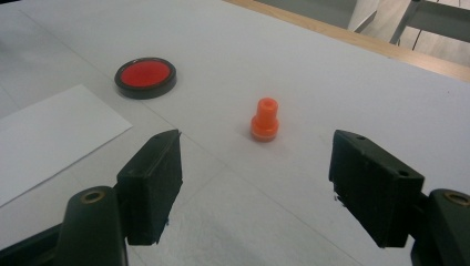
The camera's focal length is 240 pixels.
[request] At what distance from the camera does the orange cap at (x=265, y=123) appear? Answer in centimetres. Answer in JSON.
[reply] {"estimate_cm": 21.6}
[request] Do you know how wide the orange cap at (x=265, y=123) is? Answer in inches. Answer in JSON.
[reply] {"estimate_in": 0.9}
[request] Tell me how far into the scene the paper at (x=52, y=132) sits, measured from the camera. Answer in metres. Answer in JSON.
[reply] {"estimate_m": 0.229}
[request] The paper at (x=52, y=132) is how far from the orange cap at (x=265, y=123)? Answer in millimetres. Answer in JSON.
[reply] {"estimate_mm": 202}
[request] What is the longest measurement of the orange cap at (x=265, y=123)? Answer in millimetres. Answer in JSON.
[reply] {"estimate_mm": 40}
